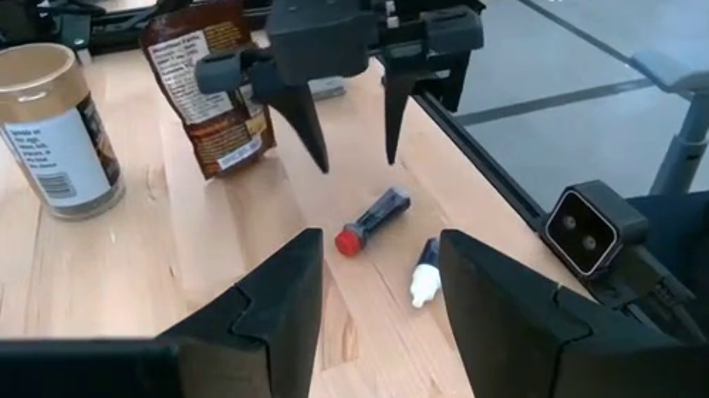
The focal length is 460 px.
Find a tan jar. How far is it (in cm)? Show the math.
Position in the image: (41, 127)
Opposite edges: (9, 47), (106, 206)
Apparent size = √((106 − 9)² + (206 − 47)²) = 186 px
Real size ≈ 12.0 cm
Depth = focal length × real size ÷ apparent size = 460 × 12.0 ÷ 186 = 29.7 cm
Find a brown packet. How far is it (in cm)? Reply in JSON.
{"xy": [222, 131], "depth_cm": 31.7}
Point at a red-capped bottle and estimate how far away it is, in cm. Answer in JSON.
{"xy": [372, 215], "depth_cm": 32.5}
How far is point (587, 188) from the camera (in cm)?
28.4
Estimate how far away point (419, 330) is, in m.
0.271
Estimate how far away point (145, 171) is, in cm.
37.5
